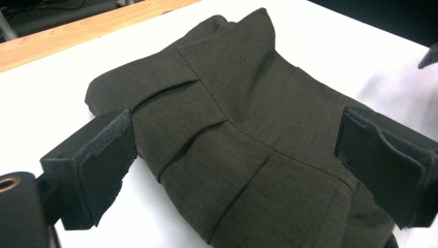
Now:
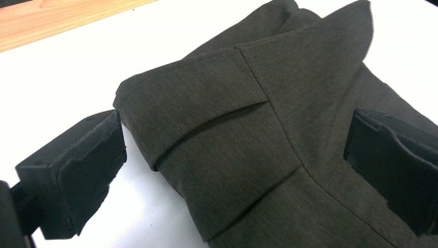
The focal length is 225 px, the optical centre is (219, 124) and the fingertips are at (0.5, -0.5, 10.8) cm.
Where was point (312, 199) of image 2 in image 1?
[234, 140]
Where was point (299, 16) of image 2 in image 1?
[225, 26]
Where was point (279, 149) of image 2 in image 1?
[207, 108]
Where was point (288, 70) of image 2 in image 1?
[214, 59]
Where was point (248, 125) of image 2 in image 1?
[184, 96]
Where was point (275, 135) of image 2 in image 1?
[205, 101]
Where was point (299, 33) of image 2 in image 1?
[220, 35]
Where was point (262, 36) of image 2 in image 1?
[195, 40]
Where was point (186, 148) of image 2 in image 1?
[139, 114]
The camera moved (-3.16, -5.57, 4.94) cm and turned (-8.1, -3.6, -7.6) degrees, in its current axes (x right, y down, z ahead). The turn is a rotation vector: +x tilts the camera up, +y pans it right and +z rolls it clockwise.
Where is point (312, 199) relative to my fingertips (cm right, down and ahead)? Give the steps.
Same point in image 1: (234, 140)
Lens distortion: small
With the camera's turn undone = (234, 140) rotated by (8.1, 3.6, 7.6) degrees = (248, 111)
Disparity in y = 111 - 199 = -88 px
Pixels from centre = 111 - 124 = -13 px
Depth = (focal length * move down - pixels from centre * move ahead) / disparity = (225 * (-5.57) - (-13) * 4.94) / (-88) = (-1253.25 - (-64.22)) / (-88) = -1189.03 / (-88) = 13.5 cm
Right of the camera = (x - centre x) * depth / focal length = (312 - 219) * 13.5 / 225 = 5.6 cm
Down from the camera = (y - centre y) * depth / focal length = (199 - 124) * 13.5 / 225 = 4.5 cm
From the fingertips = (right, down, depth) - fingertips = (5.6, 4.5, 13.5) - (0.5, -0.5, 10.8) = (5.1, 5.0, 2.7) cm
Would closing now pinch that exact spot? no
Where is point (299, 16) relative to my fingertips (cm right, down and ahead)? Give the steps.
Same point in image 1: (225, 26)
Lens distortion: small
With the camera's turn undone = (225, 26) rotated by (8.1, 3.6, 7.6) degrees = (256, -12)
Disparity in x = 256 - 299 = -43 px
Pixels from centre = 256 - 219 = 37 px
Depth = (focal length * move right - pixels from centre * move ahead) / disparity = (225 * (-3.16) - 37 * 4.94) / (-43) = (-711 - 182.78) / (-43) = -893.78 / (-43) = 20.8 cm
Right of the camera ~ 7.5 cm
Down from the camera ~ -10.1 cm
From the fingertips = (right, down, depth) - fingertips = (7.5, -10.1, 20.8) - (0.5, -0.5, 10.8) = (7.0, -9.6, 10.0) cm
Would closing now pinch that exact spot? no
